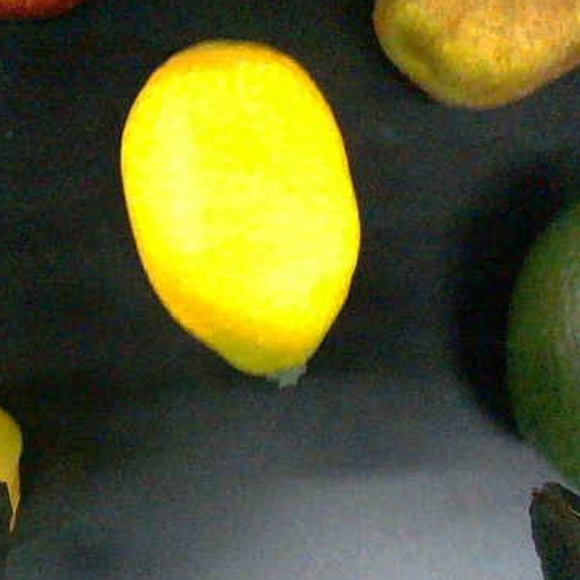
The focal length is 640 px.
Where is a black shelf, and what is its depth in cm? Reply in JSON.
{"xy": [182, 498], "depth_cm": 18.3}
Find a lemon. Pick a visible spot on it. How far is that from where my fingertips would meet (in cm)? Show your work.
Where the fingertips would meet: pixel (264, 506), depth: about 10.0 cm
Lemon: pixel (241, 204), depth: about 13.2 cm
Ahead = object depth - fingertip depth = 13.2 - 10.0 = 3.2 cm
Right of the fingertips: about -0.2 cm
Down from the fingertips: about -5.5 cm
Straight-line distance = sqrt(ahead^2 + right^2 + down^2) = sqrt(3.2^2 + (-0.2)^2 + (-5.5)^2) = 6.4 cm
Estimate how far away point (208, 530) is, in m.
0.183
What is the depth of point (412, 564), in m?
0.182
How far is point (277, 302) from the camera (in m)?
0.136
